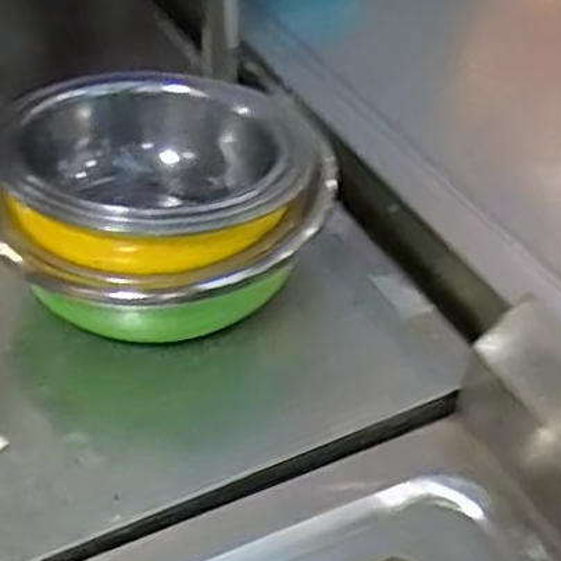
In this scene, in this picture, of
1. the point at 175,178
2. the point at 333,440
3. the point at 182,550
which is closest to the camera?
the point at 182,550

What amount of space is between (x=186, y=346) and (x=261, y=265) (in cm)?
10.7

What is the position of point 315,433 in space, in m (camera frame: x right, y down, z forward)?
(0.024, 0.108, 0.621)

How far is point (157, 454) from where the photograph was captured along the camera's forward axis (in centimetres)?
60.1

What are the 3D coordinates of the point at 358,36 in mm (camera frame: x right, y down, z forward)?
(101, -318, 1136)

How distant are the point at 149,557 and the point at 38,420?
0.133 meters

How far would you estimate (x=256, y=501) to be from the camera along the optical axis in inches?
23.33

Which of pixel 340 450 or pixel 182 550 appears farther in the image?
pixel 340 450

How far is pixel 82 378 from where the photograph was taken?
0.644 m

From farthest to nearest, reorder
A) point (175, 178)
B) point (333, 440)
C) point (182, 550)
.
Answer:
point (175, 178), point (333, 440), point (182, 550)

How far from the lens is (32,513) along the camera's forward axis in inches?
22.16

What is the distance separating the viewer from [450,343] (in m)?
0.677

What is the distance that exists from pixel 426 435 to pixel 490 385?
0.058m

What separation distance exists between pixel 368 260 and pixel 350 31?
47.0cm

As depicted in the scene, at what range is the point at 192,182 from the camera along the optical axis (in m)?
0.722

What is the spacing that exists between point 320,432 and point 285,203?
0.164m

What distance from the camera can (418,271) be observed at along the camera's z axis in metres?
0.750

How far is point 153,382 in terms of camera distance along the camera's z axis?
0.645 metres

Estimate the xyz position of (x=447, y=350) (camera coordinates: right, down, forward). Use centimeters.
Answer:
(12.4, 5.2, 67.0)

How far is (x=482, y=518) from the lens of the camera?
595mm

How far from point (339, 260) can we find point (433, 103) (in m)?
0.776

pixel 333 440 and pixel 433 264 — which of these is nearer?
pixel 333 440

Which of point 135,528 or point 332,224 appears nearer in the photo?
point 135,528
